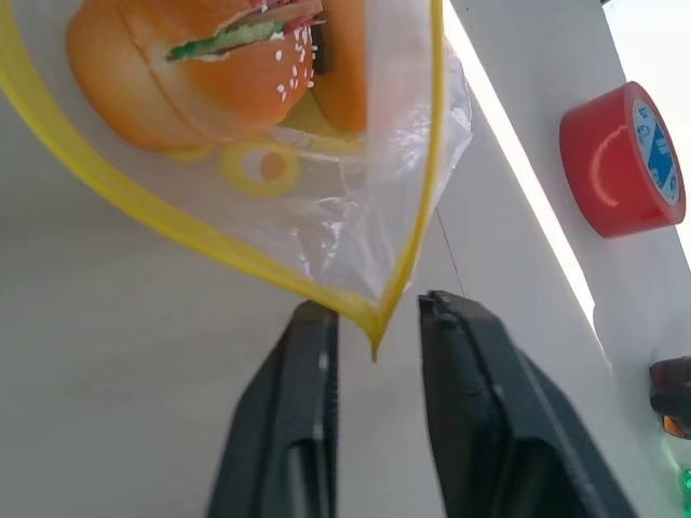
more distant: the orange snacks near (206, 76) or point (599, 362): point (599, 362)
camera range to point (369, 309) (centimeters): 9.7
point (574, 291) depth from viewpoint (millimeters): 292
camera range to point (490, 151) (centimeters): 26.1
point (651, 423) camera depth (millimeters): 327
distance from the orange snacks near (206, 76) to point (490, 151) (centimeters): 19.7
